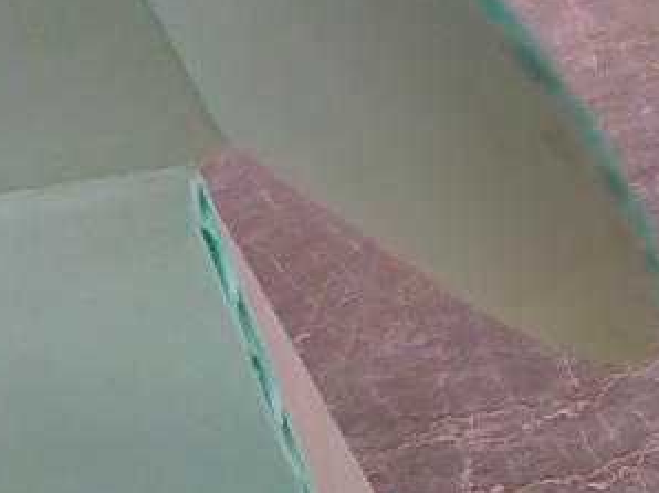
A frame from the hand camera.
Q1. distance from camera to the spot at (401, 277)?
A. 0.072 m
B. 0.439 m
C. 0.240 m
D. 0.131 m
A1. C. 0.240 m

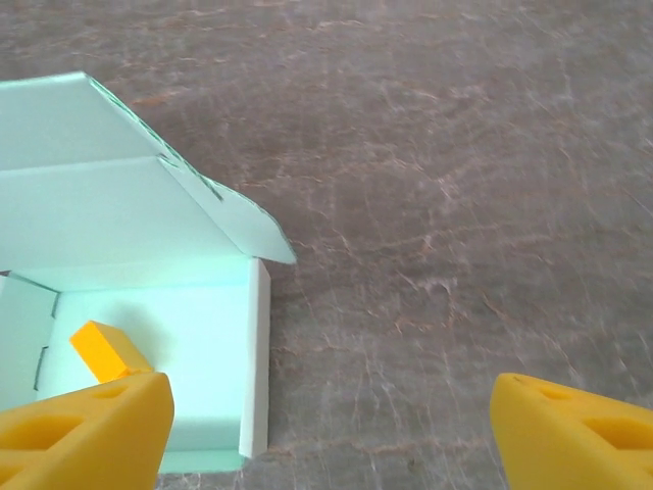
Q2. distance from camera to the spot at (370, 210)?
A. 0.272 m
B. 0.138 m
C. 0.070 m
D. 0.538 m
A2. A. 0.272 m

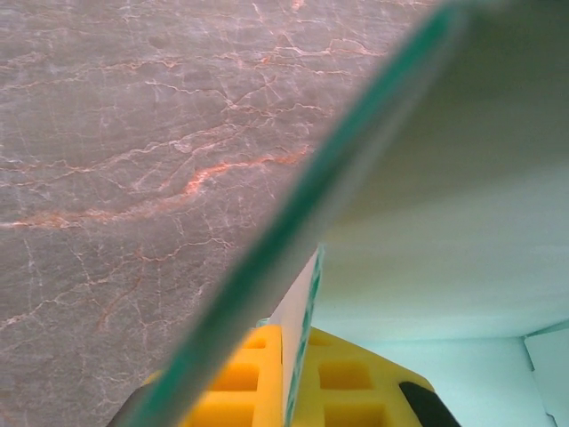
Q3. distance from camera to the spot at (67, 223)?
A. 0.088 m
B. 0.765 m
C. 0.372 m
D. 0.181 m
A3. D. 0.181 m

